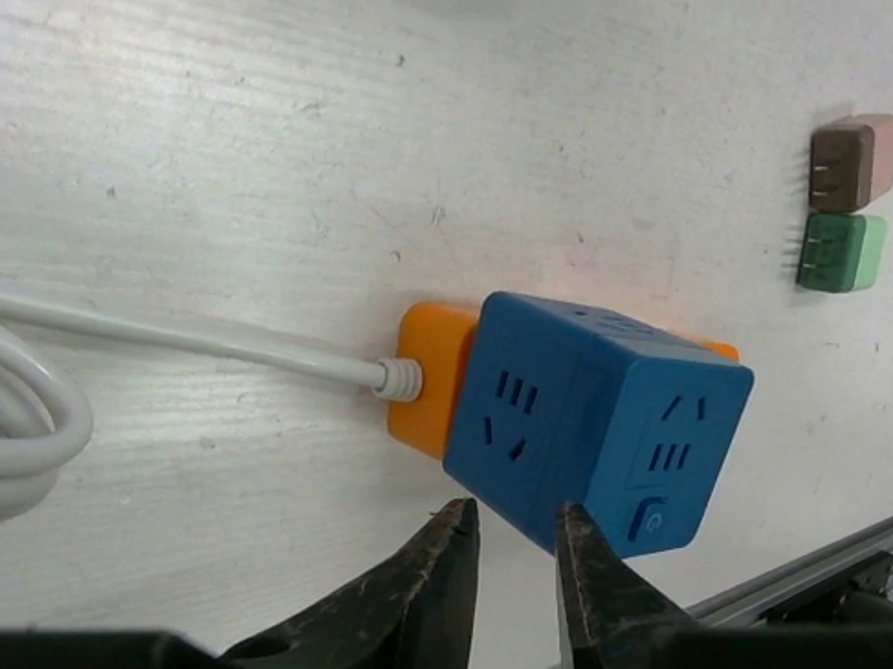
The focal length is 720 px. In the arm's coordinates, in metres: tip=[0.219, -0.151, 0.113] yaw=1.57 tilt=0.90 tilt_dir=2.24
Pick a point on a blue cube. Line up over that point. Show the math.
Blue cube: pixel (587, 407)
Spot straight below the gripper: (289, 404)
Error right in the picture ≈ 0.038 m
Error up in the picture ≈ 0.011 m
Picture right, in the arm's axes = (cos(yaw), sin(yaw)) = (cos(1.57), sin(1.57)) = (0.001, 1.000)
Picture up, in the arm's axes = (-sin(yaw), cos(yaw)) = (-1.000, 0.001)
Move = error right × picture right + error up × picture up = 0.038 × (0.001, 1.000) + 0.011 × (-1.000, 0.001) = (-0.011, 0.038) m
New position = tip + move = (0.219, -0.151) + (-0.011, 0.038) = (0.208, -0.113) m
Length of the move = √((-0.011)² + 0.038²) = 0.040 m
Lined up already (within 0.02 m)? 0.040 ≥ 0.02, so no
